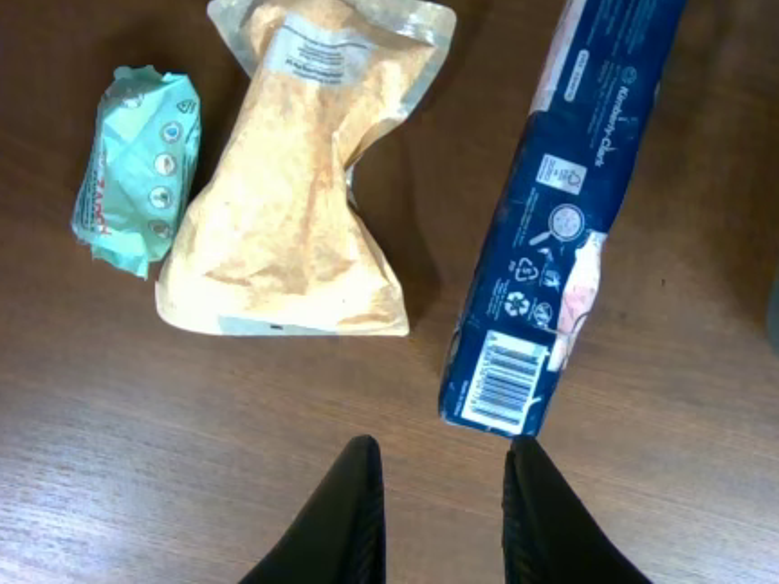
Along the image's horizontal, which way should someone push the small green packet at pixel column 141, row 170 to move it toward the tan pouch at pixel column 294, row 170, right or left?
A: left B: right
B: right
Suppose the tan pouch at pixel column 294, row 170 slid a tiny bit left within the picture. Would its on-screen distance from the small green packet at pixel column 141, row 170 grow?
A: no B: yes
A: no
